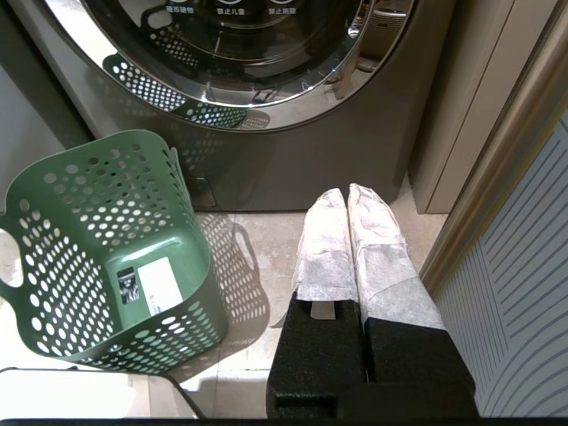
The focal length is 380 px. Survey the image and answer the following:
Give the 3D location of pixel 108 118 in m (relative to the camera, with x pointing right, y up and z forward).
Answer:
(-0.334, 0.182, 0.758)

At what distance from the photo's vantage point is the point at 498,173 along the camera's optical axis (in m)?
0.337

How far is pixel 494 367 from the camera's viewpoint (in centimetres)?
37.9

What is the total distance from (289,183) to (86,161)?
400 millimetres

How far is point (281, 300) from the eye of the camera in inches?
33.22

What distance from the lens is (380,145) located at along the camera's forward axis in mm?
766

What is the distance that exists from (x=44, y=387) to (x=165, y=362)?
195 millimetres

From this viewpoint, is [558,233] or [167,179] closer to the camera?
[558,233]

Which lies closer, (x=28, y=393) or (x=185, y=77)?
(x=28, y=393)

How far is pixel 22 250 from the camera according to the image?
2.071 feet

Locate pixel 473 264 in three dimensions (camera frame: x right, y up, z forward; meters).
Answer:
(0.225, -0.061, 0.434)

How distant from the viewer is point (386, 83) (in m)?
0.645

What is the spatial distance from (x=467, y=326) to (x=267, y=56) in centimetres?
49.3

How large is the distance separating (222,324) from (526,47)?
0.694 m

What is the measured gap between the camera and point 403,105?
686 mm

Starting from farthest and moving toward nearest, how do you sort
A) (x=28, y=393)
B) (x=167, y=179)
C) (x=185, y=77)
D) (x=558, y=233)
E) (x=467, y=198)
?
(x=167, y=179), (x=185, y=77), (x=28, y=393), (x=467, y=198), (x=558, y=233)

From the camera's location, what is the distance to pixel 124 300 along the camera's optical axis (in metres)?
0.863

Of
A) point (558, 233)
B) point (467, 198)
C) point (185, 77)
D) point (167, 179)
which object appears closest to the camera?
point (558, 233)

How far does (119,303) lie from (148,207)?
0.218m

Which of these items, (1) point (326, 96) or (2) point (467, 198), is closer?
(2) point (467, 198)

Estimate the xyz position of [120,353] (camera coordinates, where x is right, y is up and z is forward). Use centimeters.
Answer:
(-23.4, -20.2, 56.6)

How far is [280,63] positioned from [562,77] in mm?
442

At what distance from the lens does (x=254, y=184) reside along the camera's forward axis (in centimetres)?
86.8
